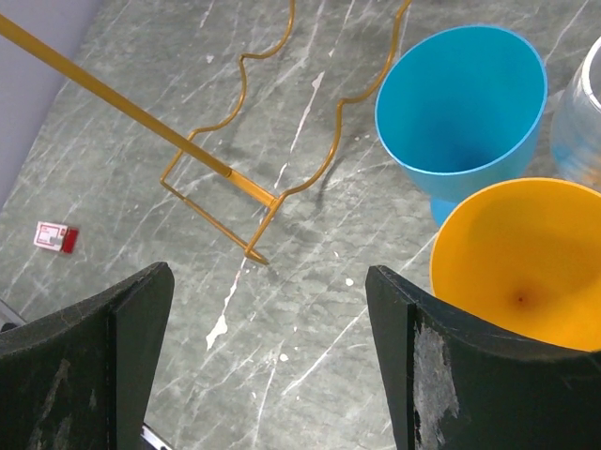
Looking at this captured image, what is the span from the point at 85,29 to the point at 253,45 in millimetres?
401

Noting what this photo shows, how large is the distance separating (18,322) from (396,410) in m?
0.625

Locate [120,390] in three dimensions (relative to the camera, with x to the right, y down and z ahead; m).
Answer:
(-0.046, 0.042, 0.101)

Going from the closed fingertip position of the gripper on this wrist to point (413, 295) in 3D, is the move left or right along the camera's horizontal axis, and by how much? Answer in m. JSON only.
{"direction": "right", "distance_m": 0.041}

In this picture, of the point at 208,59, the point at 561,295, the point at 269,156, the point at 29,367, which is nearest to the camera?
the point at 29,367

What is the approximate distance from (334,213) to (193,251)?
6.76 inches

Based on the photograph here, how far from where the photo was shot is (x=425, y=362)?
89mm

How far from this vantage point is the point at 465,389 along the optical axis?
0.230ft

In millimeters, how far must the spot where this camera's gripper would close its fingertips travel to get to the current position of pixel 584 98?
149

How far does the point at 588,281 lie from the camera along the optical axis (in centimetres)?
21.0

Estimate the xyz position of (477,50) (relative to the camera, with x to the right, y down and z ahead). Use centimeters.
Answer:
(9.7, -9.7, 22.7)

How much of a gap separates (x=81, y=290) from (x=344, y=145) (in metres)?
0.388

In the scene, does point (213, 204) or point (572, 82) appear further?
point (213, 204)

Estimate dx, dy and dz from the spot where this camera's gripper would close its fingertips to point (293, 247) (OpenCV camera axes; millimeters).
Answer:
(4, 4, 260)

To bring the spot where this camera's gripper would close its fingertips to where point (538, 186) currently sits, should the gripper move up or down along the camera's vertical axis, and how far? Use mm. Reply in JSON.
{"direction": "up", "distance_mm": 35}

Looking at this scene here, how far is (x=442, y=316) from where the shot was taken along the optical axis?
0.092m

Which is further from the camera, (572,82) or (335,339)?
(335,339)

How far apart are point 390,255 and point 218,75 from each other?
33.0 centimetres

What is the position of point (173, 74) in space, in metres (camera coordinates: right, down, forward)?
(-0.180, -0.212, 0.563)

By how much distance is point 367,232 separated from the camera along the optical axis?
381 millimetres

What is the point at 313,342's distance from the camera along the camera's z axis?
37.4 cm

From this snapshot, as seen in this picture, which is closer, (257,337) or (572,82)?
(572,82)

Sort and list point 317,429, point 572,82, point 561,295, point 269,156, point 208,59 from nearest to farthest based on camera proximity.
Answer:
point 572,82
point 561,295
point 317,429
point 269,156
point 208,59

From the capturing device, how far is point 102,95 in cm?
28.1

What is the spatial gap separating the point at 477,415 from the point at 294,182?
1.223 ft

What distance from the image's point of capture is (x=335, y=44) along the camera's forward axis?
456 millimetres

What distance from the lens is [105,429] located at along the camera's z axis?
0.305 ft
